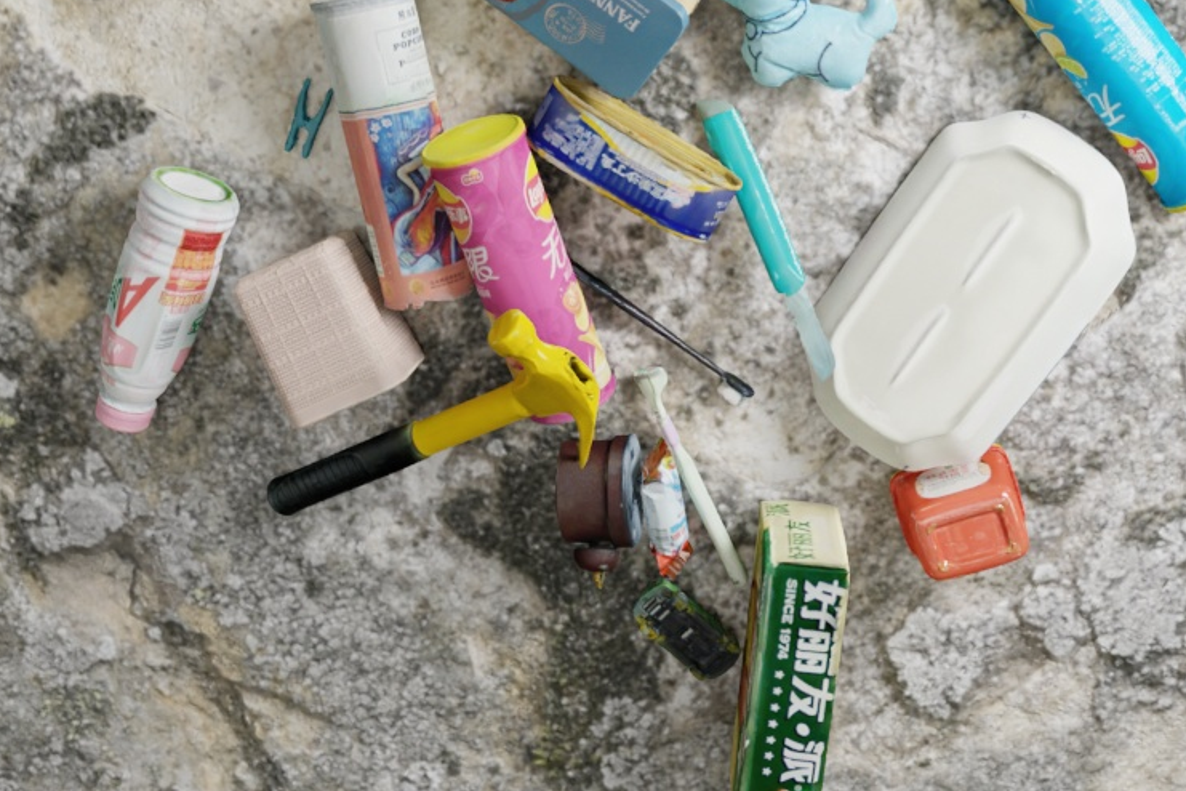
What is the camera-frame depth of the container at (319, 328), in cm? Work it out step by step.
Edge pixels: (294, 253), (363, 402)
True span parallel to the image plane ≈ 11.7 cm
Apparent span = √((363 - 294)² + (402 - 253)²) = 164 px
Focal length ≈ 1470 px
Depth = focal length · true span / apparent span = 1470 · 11.7 / 164 = 104.9 cm
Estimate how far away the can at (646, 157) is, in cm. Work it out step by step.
Edge pixels: (539, 104), (723, 213)
True span parallel to the image plane ≈ 14.6 cm
Apparent span = √((723 - 539)² + (213 - 104)²) = 214 px
Depth = focal length · true span / apparent span = 1470 · 14.6 / 214 = 100.3 cm
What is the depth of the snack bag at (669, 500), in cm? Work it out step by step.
Edge pixels: (654, 445), (674, 577)
True span parallel to the image plane ≈ 9.9 cm
Apparent span = √((674 - 654)² + (577 - 445)²) = 134 px
Depth = focal length · true span / apparent span = 1470 · 9.9 / 134 = 108.6 cm
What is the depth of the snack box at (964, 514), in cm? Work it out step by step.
Edge pixels: (902, 531), (1022, 497)
True span parallel to the image plane ≈ 9.0 cm
Apparent span = √((1022 - 902)² + (531 - 497)²) = 125 px
Depth = focal length · true span / apparent span = 1470 · 9.0 / 125 = 105.8 cm
